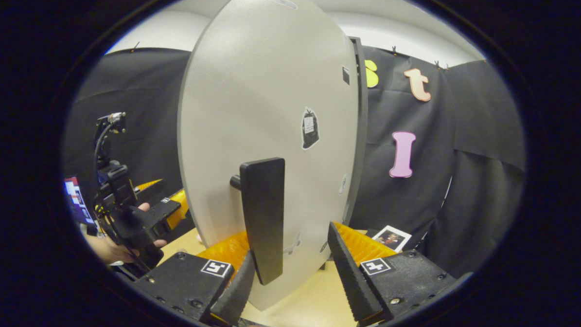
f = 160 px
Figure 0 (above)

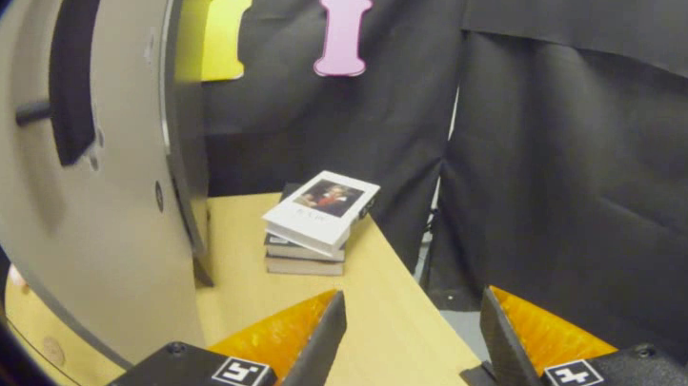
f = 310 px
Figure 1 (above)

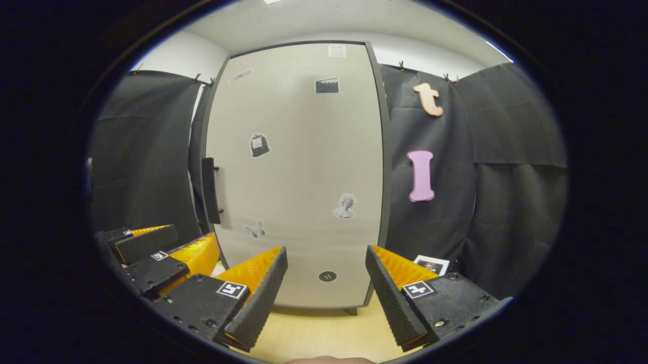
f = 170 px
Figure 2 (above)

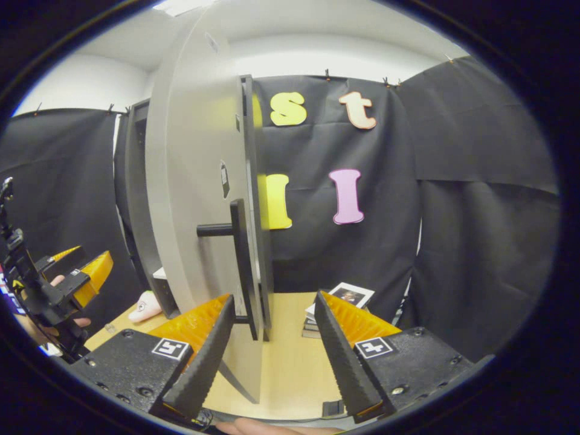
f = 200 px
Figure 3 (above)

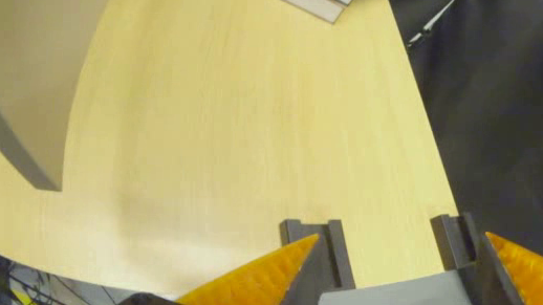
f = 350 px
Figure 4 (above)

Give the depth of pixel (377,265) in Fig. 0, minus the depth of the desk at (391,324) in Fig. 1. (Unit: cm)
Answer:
-42.1 centimetres
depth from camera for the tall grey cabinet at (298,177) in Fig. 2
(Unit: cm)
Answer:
28.3 centimetres
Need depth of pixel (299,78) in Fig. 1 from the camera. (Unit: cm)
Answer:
89.6 centimetres
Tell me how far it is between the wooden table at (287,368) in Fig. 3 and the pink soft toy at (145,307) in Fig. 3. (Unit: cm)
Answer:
63.4 centimetres
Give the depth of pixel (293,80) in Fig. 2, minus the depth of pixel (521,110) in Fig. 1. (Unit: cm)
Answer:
-63.4 centimetres
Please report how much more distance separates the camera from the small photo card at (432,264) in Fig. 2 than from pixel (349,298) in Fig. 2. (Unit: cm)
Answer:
14.6 centimetres
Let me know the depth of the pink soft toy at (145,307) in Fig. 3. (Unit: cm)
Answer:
58.6 centimetres
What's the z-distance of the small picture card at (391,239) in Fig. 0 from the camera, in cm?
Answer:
53.1 centimetres
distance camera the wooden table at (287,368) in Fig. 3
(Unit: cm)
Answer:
43.2 centimetres
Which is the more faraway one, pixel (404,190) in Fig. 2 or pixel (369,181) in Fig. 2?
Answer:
pixel (404,190) in Fig. 2
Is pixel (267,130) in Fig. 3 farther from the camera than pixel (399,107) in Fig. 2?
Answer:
yes
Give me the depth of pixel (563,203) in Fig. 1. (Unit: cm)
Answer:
82.5 centimetres
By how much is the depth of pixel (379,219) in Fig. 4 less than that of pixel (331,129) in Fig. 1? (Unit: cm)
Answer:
68.9 centimetres
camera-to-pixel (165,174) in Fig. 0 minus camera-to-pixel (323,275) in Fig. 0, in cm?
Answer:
32.9 centimetres
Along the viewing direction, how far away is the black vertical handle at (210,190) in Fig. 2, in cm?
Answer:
26.9 centimetres
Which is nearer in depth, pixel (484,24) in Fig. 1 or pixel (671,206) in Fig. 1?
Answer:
pixel (671,206) in Fig. 1
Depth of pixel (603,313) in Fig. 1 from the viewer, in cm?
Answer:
73.8 centimetres
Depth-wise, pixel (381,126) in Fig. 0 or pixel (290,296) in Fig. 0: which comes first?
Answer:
pixel (290,296) in Fig. 0
